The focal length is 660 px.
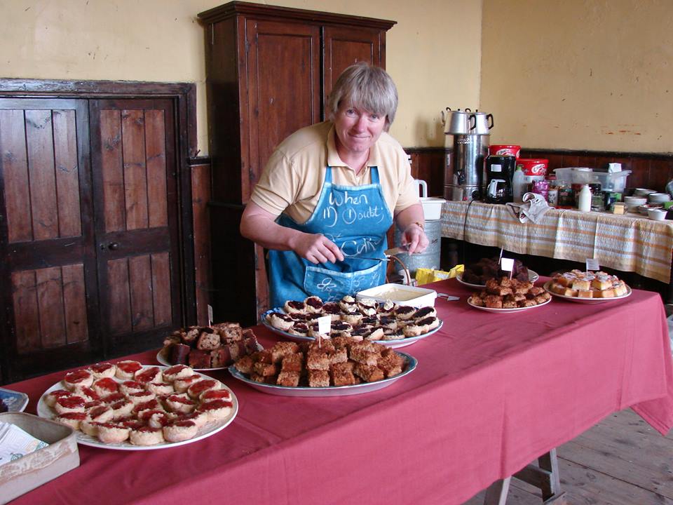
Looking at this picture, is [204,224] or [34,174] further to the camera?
[204,224]

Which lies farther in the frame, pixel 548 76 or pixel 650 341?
pixel 548 76

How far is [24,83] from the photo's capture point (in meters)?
3.90

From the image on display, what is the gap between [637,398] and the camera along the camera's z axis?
257 cm

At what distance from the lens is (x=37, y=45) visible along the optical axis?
3.96 meters

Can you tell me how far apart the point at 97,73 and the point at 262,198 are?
2.24 m

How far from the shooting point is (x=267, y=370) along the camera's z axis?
1691 mm

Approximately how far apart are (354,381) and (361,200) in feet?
3.80

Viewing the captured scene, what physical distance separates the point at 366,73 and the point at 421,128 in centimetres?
386

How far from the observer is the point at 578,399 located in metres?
2.25

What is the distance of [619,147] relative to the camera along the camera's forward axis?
5461 mm

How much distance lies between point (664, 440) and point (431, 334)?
2.05 metres

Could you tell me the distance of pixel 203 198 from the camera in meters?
4.82

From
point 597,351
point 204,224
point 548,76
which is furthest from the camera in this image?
point 548,76

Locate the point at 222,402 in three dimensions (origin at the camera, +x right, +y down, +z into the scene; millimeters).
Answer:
(-260, 343, 1512)

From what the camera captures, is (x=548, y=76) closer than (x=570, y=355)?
No

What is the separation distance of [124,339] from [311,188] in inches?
99.7

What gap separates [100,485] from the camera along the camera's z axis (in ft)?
4.14

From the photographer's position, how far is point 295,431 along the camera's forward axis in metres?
1.49

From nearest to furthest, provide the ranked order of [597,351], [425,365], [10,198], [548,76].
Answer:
[425,365]
[597,351]
[10,198]
[548,76]

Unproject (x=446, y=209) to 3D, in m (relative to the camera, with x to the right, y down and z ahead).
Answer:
(0.97, -0.38, 5.80)

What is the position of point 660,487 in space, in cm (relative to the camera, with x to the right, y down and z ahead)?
(148, 107, 302)

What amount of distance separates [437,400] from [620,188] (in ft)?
13.6
